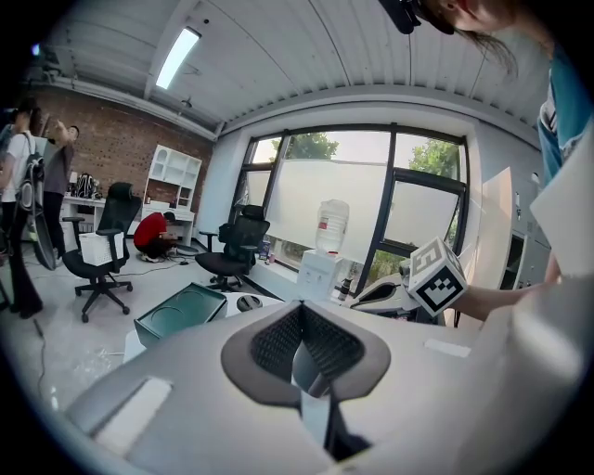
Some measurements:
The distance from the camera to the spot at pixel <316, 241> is 122.0 centimetres.
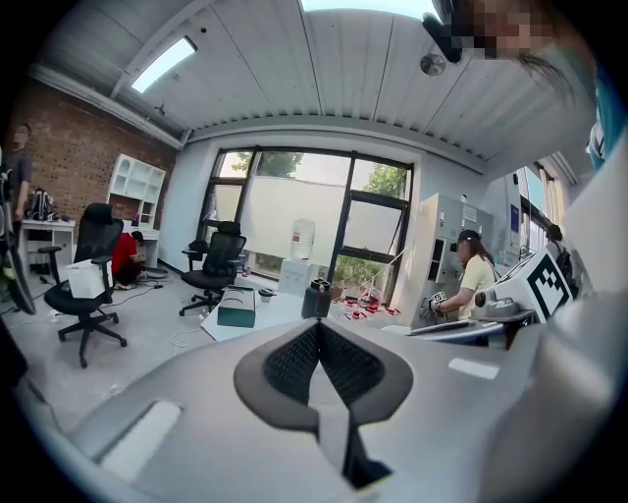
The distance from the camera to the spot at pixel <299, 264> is 154.3 centimetres.
